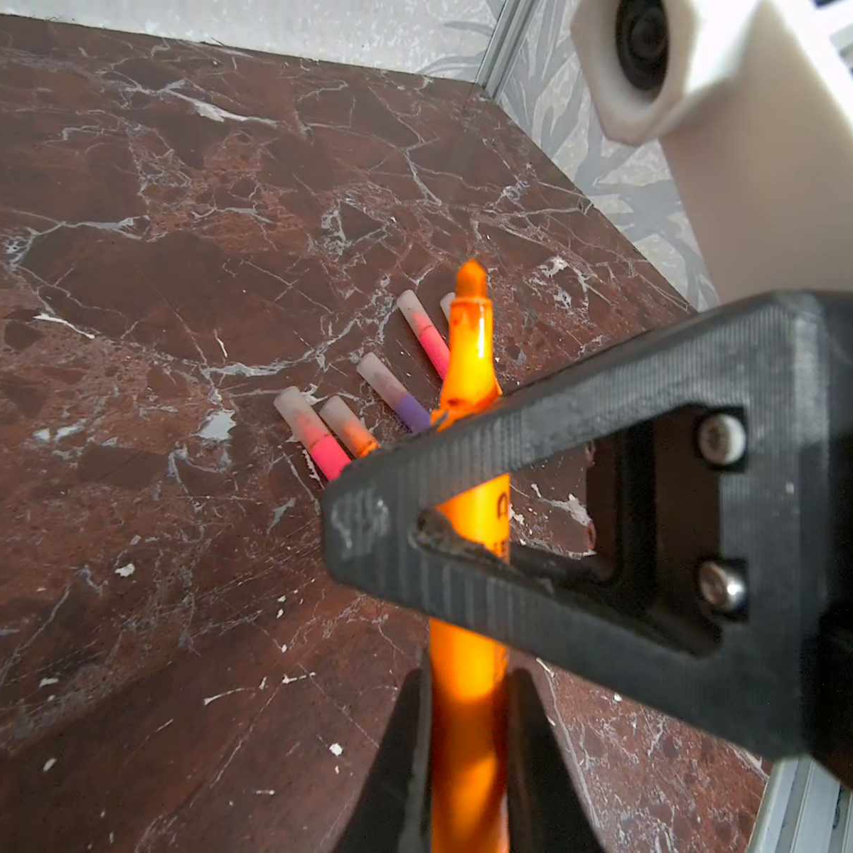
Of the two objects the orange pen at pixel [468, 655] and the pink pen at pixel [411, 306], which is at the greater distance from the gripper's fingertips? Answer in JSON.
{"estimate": "pink pen"}

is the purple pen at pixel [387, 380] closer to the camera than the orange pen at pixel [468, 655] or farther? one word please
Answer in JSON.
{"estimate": "farther"}

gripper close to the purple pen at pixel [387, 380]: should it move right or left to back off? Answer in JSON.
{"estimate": "right"}

